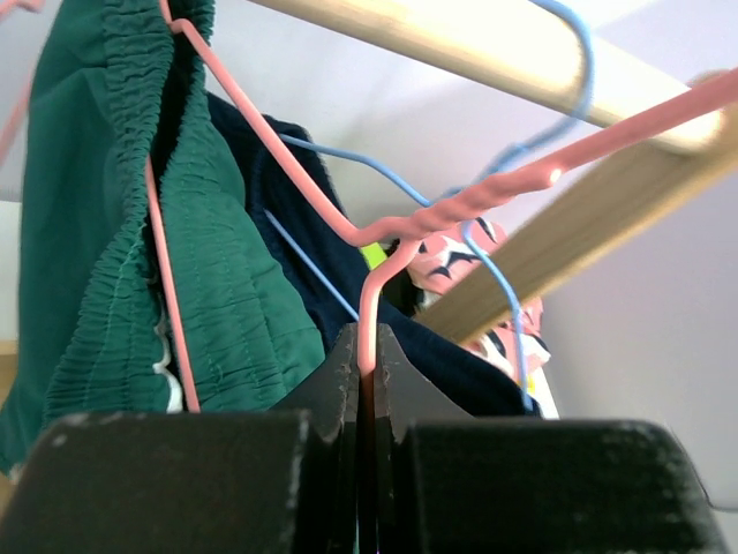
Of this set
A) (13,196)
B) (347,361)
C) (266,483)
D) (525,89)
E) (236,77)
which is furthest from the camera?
(13,196)

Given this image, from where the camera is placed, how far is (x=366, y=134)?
1.971 ft

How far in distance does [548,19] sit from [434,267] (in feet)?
1.645

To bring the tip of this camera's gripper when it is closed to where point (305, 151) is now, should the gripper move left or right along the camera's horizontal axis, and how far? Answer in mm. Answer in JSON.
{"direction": "left", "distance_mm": 40}

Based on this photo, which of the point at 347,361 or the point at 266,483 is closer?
the point at 266,483

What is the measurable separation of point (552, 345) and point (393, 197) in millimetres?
514

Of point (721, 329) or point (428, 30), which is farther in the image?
point (721, 329)

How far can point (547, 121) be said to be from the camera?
0.646m

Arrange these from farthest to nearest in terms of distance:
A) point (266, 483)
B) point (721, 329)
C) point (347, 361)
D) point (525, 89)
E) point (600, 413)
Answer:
point (600, 413)
point (721, 329)
point (525, 89)
point (347, 361)
point (266, 483)

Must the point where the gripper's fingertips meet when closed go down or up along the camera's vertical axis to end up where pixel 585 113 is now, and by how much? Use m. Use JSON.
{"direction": "up", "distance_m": 0.080}

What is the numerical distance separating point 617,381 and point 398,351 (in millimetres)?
891

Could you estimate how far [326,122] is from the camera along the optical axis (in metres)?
0.571

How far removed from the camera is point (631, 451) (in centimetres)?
3.2

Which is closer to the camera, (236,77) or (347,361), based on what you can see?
(347,361)

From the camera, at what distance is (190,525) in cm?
2.9

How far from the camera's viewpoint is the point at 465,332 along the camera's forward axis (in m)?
0.362

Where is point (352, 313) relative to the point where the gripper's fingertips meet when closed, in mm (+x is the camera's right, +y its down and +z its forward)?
(-11, 6, 175)

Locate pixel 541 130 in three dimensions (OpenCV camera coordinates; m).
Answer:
(0.255, -0.222, 0.662)

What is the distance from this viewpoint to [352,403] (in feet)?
0.269

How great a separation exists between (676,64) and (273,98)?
509mm

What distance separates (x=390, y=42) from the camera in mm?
131

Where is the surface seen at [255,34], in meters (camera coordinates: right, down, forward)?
(-0.115, -0.248, 0.446)

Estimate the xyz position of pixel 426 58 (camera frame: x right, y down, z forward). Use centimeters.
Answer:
(1.8, -6.9, 13.9)

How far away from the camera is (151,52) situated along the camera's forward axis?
14.5 cm

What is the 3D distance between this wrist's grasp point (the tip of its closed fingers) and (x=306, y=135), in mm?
174

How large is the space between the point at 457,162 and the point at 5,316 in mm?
632

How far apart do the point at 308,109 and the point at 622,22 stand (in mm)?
370
